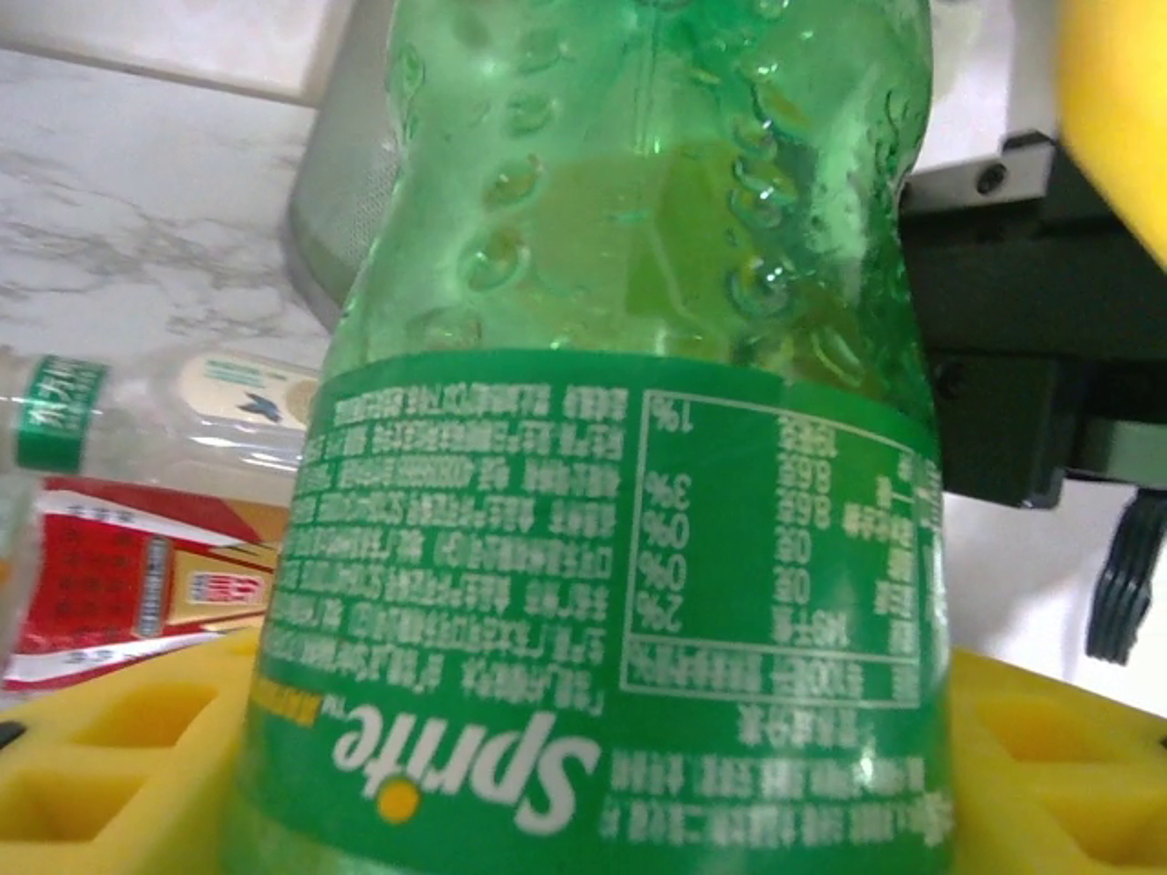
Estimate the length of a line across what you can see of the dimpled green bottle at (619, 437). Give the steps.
Physical size ≈ 5.6 cm
Opposite edges: (309, 437), (934, 437)
Apparent size = 934 - 309 = 625 px
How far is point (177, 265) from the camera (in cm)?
35.0
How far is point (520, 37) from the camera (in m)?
0.064
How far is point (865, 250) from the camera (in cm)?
6.4
